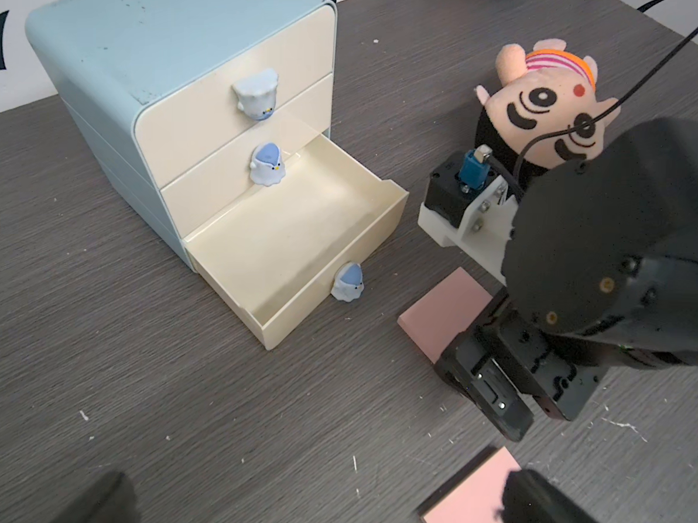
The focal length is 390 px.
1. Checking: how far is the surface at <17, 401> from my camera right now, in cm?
roughly 27.2 cm
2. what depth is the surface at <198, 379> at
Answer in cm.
roughly 29.5 cm
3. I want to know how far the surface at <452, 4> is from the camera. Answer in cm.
roughly 61.9 cm
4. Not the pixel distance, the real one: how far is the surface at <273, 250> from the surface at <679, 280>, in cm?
roughly 27.9 cm
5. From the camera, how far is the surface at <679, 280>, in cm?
roughly 12.4 cm
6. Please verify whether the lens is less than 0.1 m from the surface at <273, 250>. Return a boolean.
false
